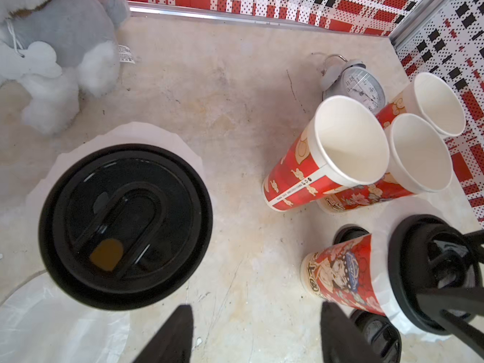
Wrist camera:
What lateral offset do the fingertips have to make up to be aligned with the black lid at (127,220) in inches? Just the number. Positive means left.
2.7
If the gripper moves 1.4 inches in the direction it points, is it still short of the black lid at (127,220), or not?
yes
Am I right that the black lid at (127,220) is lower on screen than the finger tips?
no
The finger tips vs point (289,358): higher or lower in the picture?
higher
